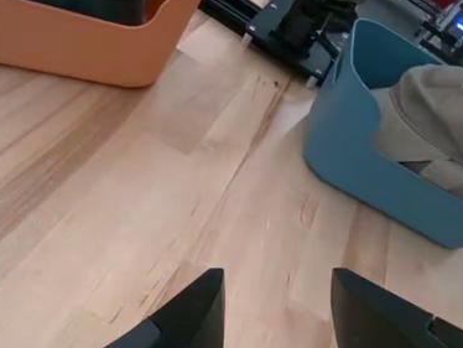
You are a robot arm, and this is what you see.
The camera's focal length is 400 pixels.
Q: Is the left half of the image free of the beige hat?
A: Yes.
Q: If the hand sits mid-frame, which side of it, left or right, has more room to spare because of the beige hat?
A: Left.
